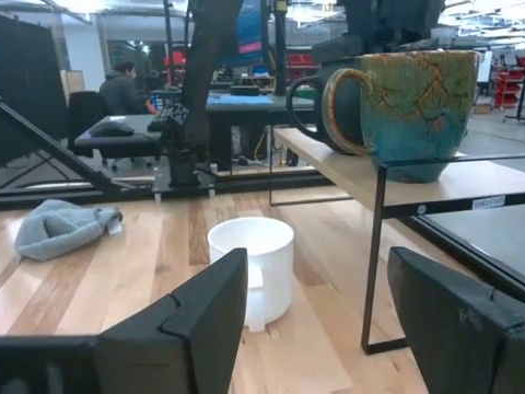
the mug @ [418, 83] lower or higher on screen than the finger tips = higher
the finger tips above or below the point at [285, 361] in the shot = above
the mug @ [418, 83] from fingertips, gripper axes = right: 9.8 centimetres, then up: 4.2 centimetres, then forward: 20.7 centimetres
